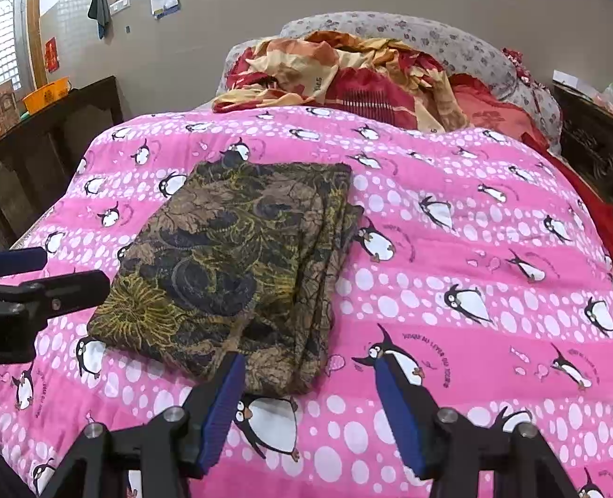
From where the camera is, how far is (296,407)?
18.0cm

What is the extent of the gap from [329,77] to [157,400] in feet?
2.75

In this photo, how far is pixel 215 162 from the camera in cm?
38.5

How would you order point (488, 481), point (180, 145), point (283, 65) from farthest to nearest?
1. point (283, 65)
2. point (180, 145)
3. point (488, 481)

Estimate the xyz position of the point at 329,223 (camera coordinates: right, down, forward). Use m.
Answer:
(0.023, -0.026, 0.287)

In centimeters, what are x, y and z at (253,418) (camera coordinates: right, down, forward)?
(-3.7, 11.5, 17.0)

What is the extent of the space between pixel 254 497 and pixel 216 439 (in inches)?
4.29

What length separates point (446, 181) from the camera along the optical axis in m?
0.35

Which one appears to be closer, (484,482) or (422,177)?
(484,482)

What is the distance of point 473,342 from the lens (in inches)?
8.16

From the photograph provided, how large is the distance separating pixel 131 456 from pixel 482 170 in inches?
20.22

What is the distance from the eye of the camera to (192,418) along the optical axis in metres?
0.07

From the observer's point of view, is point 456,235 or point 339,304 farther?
point 456,235

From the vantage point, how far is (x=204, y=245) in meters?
0.27

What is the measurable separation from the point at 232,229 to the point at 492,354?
0.886 feet

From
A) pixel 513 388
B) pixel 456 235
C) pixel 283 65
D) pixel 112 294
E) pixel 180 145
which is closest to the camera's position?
pixel 513 388

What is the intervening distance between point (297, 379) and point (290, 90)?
2.420ft

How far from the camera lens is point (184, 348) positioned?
0.19 meters

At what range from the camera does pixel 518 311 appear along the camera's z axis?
0.23 metres

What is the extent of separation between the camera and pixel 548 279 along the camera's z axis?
0.795 feet

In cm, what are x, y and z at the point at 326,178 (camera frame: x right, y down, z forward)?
(2.3, -8.4, 33.4)

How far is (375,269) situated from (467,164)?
0.937 feet

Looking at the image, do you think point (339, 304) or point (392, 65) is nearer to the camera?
point (339, 304)
